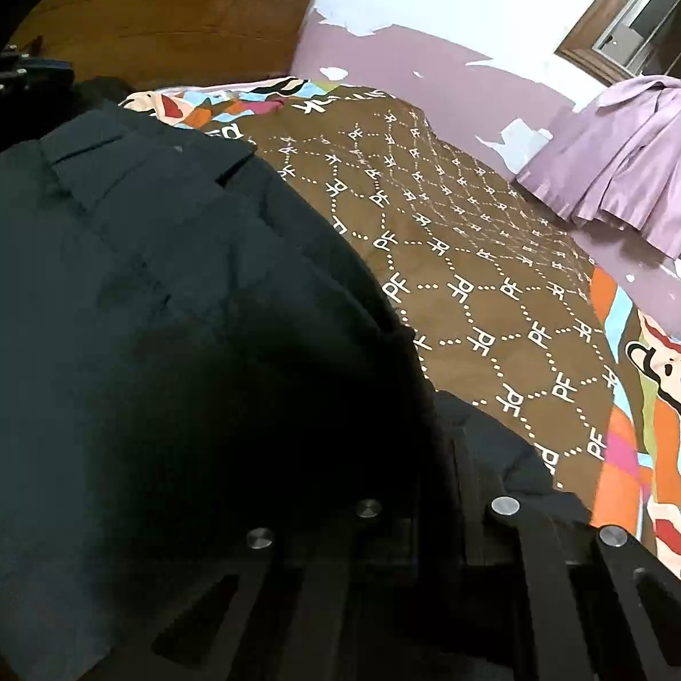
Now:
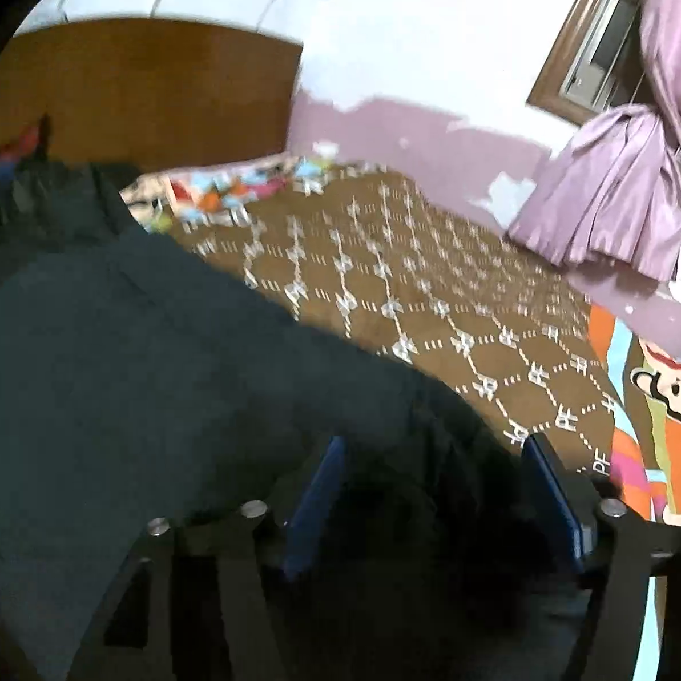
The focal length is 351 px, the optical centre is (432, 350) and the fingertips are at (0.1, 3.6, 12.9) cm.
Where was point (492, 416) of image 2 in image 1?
[484, 376]
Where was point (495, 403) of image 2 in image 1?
[490, 361]
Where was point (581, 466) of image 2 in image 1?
[576, 446]
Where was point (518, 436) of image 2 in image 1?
[512, 402]
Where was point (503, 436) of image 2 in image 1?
[493, 402]
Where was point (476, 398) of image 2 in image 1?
[469, 352]
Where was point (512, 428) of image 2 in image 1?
[506, 392]
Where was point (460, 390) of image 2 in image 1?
[453, 341]
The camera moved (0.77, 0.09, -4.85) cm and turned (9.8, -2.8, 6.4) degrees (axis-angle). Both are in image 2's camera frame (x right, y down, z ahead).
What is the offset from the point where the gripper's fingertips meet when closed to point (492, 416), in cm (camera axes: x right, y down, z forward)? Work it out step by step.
In image 1: (484, 376)
Lens distortion: small
Corrected for the turn = (484, 376) rotated by (-9.8, 2.8, -6.4) degrees = (509, 431)
Disparity in x = 509 - 492 = 17 px
Pixels from centre = 509 - 432 = 77 px
Depth = (focal length * move right - pixels from centre * move ahead) / disparity = (351 * 0.77 - 77 * (-4.85)) / 17 = (270.27 - (-373.45)) / 17 = 643.72 / 17 = 37.9 cm
Right of the camera: about 6.6 cm
Down from the camera: about 7.3 cm
Offset = (right, down, depth) - fingertips = (6.6, 7.3, 37.9) - (0.1, 3.6, 12.9) = (6.5, 3.7, 25.0) cm
Between the fingers? no
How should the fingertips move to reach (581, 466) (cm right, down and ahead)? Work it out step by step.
In image 1: (576, 446)
Lens distortion: too large to triangulate
Depth by eye: about 33.1 cm
Right of the camera: about 15.7 cm
Down from the camera: about 12.1 cm
Offset = (right, down, depth) - fingertips = (15.7, 12.1, 33.1) - (0.1, 3.6, 12.9) = (15.6, 8.5, 20.2) cm
Between the fingers? no
